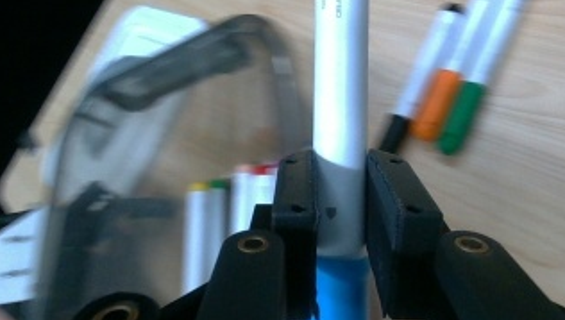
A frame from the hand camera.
how far apart the blue-capped white marker near 338,61 and the spot at pixel 295,11
A) 22.1 inches
B) 11.1 inches
B
Say the depth of the spot at pixel 490,24.
A) 9.6 inches
B) 4.5 inches
A
The blue-capped white marker near 338,61 is it farther from camera than the spot at pixel 458,149?
A) Yes
B) No
B
What's the depth to the spot at pixel 295,11?
A) 29.8 inches
B) 13.9 inches
B
How far is the spot at pixel 217,133 to the spot at pixel 356,102?
A) 16.3 inches
B) 10.8 inches
B
The spot at pixel 269,260 — depth?
A) 1.5 inches
B) 2.6 inches
C) 0.5 inches
D) 0.9 inches
B
Please give distance of the spot at pixel 363,177 from the spot at pixel 490,24.
A) 2.0 inches
B) 1.0 inches
C) 4.0 inches
D) 8.1 inches
D
Does the camera see the spot at pixel 356,102 from a shorter distance than the spot at pixel 217,133?
A) Yes
B) No
A
